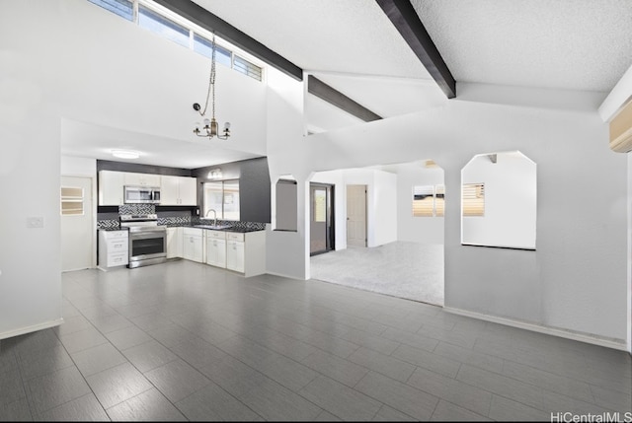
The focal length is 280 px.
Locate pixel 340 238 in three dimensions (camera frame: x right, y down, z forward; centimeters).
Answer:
(70, 77, 811)

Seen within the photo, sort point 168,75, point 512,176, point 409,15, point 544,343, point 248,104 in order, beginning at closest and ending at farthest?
point 409,15
point 544,343
point 168,75
point 248,104
point 512,176

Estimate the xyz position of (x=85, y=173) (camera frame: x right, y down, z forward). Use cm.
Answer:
(-465, -78, 564)

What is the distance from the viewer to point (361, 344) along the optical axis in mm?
2646

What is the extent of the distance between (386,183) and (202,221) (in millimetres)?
5833

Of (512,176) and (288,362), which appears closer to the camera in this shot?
(288,362)

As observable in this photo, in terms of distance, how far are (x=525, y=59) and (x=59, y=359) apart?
478 centimetres

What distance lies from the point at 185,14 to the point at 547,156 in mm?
4253

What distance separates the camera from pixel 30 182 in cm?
292

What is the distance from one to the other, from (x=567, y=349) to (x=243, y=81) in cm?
568

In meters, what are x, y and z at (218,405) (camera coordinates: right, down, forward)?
(-0.64, 1.27, 1.83)

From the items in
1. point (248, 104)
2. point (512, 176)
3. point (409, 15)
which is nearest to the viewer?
point (409, 15)

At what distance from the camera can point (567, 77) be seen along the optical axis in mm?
2551

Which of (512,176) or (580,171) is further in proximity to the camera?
(512,176)

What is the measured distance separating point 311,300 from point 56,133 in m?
3.60

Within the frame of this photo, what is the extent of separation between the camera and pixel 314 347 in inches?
102

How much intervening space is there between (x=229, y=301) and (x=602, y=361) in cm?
391

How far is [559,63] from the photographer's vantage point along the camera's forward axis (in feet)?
7.80

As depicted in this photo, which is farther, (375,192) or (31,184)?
(375,192)

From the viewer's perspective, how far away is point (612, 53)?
6.84 feet

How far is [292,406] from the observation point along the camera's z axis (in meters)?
1.83

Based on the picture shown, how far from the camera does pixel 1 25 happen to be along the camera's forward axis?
2750 mm

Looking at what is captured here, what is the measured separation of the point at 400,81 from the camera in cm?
391
